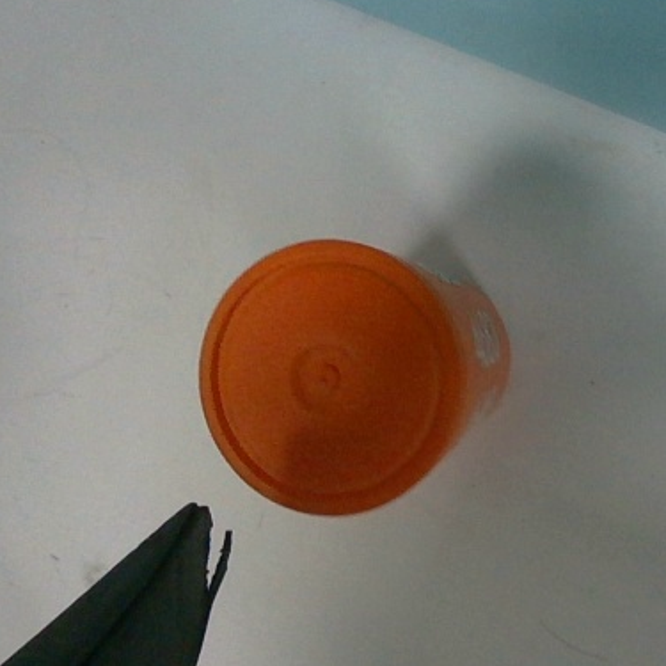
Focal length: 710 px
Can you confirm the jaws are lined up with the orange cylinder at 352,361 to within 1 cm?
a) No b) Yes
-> a)
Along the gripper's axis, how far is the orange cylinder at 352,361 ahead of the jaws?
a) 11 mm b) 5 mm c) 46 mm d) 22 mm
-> d)
